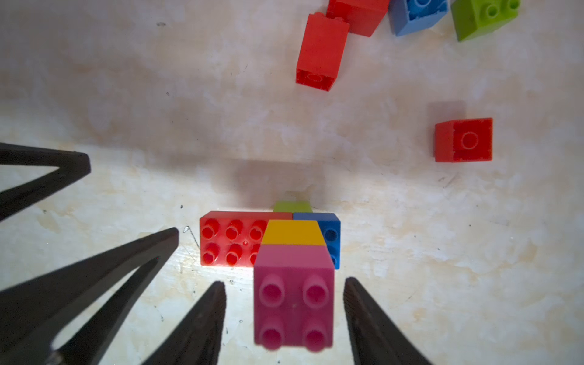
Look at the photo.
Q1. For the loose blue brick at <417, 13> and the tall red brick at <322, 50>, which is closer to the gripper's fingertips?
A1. The tall red brick

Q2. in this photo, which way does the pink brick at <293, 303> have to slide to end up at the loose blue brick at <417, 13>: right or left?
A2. Right

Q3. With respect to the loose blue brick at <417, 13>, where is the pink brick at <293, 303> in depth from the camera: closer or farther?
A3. Closer

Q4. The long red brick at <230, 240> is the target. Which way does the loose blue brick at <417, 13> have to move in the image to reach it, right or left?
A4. Left

